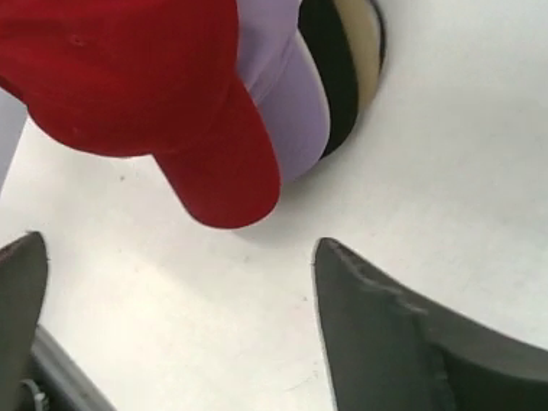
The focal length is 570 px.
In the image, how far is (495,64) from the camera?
0.399 meters

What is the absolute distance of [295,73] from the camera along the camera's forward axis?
0.356 metres

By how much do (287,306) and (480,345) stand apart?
0.384 m

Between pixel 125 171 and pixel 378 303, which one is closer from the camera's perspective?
pixel 378 303

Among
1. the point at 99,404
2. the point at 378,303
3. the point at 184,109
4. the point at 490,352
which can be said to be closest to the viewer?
the point at 490,352

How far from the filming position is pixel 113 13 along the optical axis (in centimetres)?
26.8

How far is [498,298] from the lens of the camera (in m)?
0.375

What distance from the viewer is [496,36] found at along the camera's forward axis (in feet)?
1.316

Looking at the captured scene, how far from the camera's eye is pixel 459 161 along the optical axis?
40.3 cm

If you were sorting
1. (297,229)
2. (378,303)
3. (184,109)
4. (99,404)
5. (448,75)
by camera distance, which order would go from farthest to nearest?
(99,404) → (297,229) → (448,75) → (184,109) → (378,303)

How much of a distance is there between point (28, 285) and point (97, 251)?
0.511 meters

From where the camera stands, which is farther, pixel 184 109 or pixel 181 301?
pixel 181 301

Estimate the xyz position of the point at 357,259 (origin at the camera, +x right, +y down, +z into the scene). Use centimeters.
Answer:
(1.8, 1.2, 13.0)

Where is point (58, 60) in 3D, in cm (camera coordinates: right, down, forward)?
(-10.9, -7.4, 27.5)

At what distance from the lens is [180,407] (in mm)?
511

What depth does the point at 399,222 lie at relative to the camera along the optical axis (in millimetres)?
420

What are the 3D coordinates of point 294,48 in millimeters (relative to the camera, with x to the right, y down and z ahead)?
(12, -96, 346)

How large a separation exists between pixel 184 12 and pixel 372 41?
0.179 m

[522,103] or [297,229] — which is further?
[297,229]

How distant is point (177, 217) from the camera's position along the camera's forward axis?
0.554 metres

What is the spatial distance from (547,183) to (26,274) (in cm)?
33.1

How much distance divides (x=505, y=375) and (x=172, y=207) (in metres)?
0.509

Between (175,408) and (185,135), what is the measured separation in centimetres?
29.5
